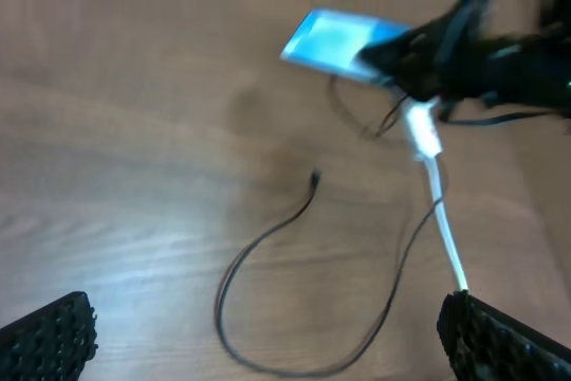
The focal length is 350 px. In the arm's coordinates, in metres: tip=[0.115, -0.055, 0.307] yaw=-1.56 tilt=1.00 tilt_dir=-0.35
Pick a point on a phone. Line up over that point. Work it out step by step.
Phone: pixel (335, 32)
Where the gripper would land: (108, 342)
Error right in the picture ≈ 0.168 m
Error up in the picture ≈ 0.346 m
Picture right, in the arm's axes = (cos(yaw), sin(yaw)) = (cos(-1.56), sin(-1.56)) = (0.011, -1.000)
Picture up, in the arm's axes = (-sin(yaw), cos(yaw)) = (1.000, 0.011)
Move = error right × picture right + error up × picture up = 0.168 × (0.011, -1.000) + 0.346 × (1.000, 0.011) = (0.348, -0.164) m
Target = tip + move = (0.115, -0.055) + (0.348, -0.164) = (0.463, -0.219) m
Distance to move = √(0.348² + (-0.164)²) = 0.385 m
Lined up before moving (within 0.02 m)? 0.385 ≥ 0.02, so no
